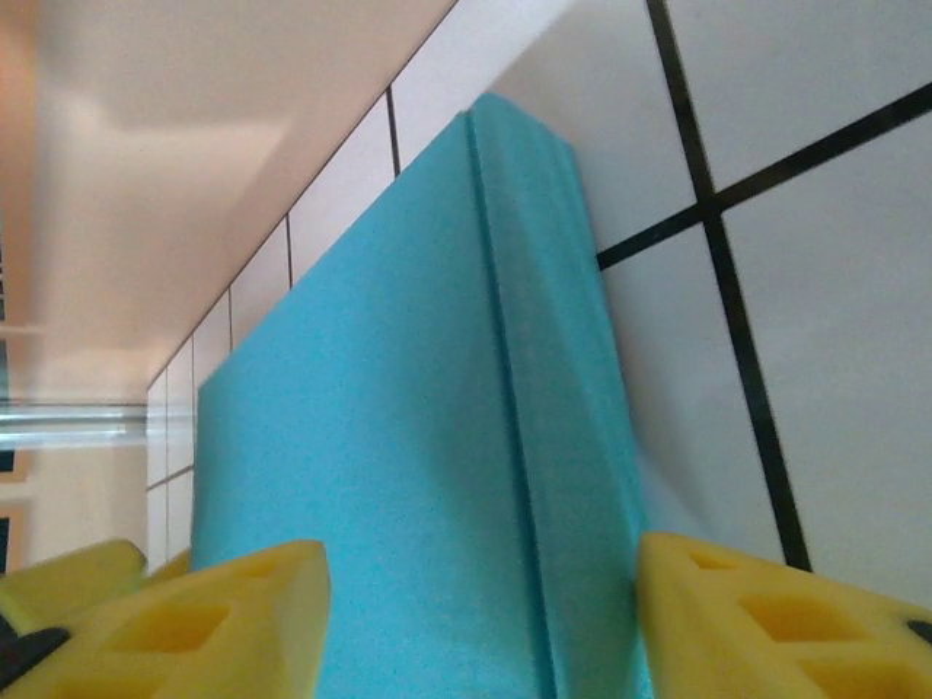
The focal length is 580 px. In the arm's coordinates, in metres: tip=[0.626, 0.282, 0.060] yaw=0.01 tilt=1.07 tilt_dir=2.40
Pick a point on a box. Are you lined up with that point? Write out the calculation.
Box: pixel (393, 437)
Going straight down, the gripper lands at: (510, 563)
Error right in the picture ≈ -0.038 m
Error up in the picture ≈ 0.022 m
Picture right, in the arm's axes = (cos(yaw), sin(yaw)) = (cos(0.01), sin(0.01)) = (1.000, 0.010)
Picture up, in the arm's axes = (-sin(yaw), cos(yaw)) = (-0.010, 1.000)
Move = error right × picture right + error up × picture up = -0.038 × (1.000, 0.010) + 0.022 × (-0.010, 1.000) = (-0.038, 0.022) m
Goal = tip + move = (0.626, 0.282) + (-0.038, 0.022) = (0.588, 0.304) m
Distance to move = √((-0.038)² + 0.022²) = 0.044 m
Lined up (within 0.02 m)? 0.044 ≥ 0.02, so no
